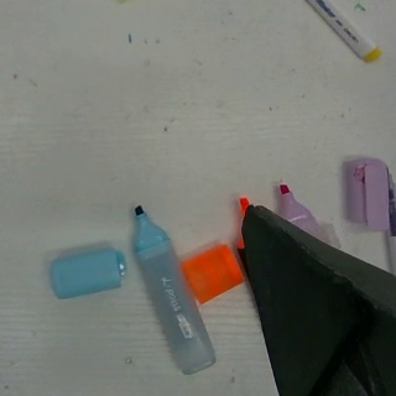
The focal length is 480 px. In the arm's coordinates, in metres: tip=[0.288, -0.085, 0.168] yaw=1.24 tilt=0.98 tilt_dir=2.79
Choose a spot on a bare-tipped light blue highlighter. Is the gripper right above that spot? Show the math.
Bare-tipped light blue highlighter: pixel (170, 291)
Where the gripper would land: (108, 207)
Gap right in the picture ≈ 0.037 m
Gap up in the picture ≈ -0.049 m
Picture right, in the arm's axes = (cos(yaw), sin(yaw)) = (cos(1.24), sin(1.24)) = (0.325, 0.946)
Picture up, in the arm's axes = (-sin(yaw), cos(yaw)) = (-0.946, 0.325)
Move = gap right × picture right + gap up × picture up = 0.037 × (0.325, 0.946) + (-0.049) × (-0.946, 0.325) = (0.058, 0.019) m
Target = tip + move = (0.288, -0.085) + (0.058, 0.019) = (0.346, -0.066) m
Distance to move = √(0.058² + 0.019²) = 0.061 m
Lined up (within 0.02 m)? 0.061 ≥ 0.02, so no
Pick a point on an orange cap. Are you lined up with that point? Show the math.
Orange cap: pixel (211, 272)
Where the gripper would land: (108, 207)
Gap right in the picture ≈ 0.062 m
Gap up in the picture ≈ -0.038 m
Picture right, in the arm's axes = (cos(yaw), sin(yaw)) = (cos(1.24), sin(1.24)) = (0.325, 0.946)
Picture up, in the arm's axes = (-sin(yaw), cos(yaw)) = (-0.946, 0.325)
Move = gap right × picture right + gap up × picture up = 0.062 × (0.325, 0.946) + (-0.038) × (-0.946, 0.325) = (0.056, 0.046) m
Target = tip + move = (0.288, -0.085) + (0.056, 0.046) = (0.344, -0.039) m
Distance to move = √(0.056² + 0.046²) = 0.072 m
Lined up (within 0.02 m)? 0.072 ≥ 0.02, so no
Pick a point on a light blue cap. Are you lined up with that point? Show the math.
Light blue cap: pixel (86, 272)
Where the gripper would land: (108, 207)
Gap right in the picture ≈ -0.012 m
Gap up in the picture ≈ -0.038 m
Picture right, in the arm's axes = (cos(yaw), sin(yaw)) = (cos(1.24), sin(1.24)) = (0.325, 0.946)
Picture up, in the arm's axes = (-sin(yaw), cos(yaw)) = (-0.946, 0.325)
Move = gap right × picture right + gap up × picture up = -0.012 × (0.325, 0.946) + (-0.038) × (-0.946, 0.325) = (0.032, -0.024) m
Target = tip + move = (0.288, -0.085) + (0.032, -0.024) = (0.320, -0.109) m
Distance to move = √(0.032² + (-0.024)²) = 0.040 m
Lined up (within 0.02 m)? 0.040 ≥ 0.02, so no
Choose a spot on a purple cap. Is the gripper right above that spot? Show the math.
Purple cap: pixel (369, 193)
Where the gripper would land: (108, 207)
Gap right in the picture ≈ 0.160 m
Gap up in the picture ≈ 0.009 m
Picture right, in the arm's axes = (cos(yaw), sin(yaw)) = (cos(1.24), sin(1.24)) = (0.325, 0.946)
Picture up, in the arm's axes = (-sin(yaw), cos(yaw)) = (-0.946, 0.325)
Move = gap right × picture right + gap up × picture up = 0.160 × (0.325, 0.946) + 0.009 × (-0.946, 0.325) = (0.043, 0.154) m
Target = tip + move = (0.288, -0.085) + (0.043, 0.154) = (0.331, 0.069) m
Distance to move = √(0.043² + 0.154²) = 0.160 m
Lined up (within 0.02 m)? 0.160 ≥ 0.02, so no
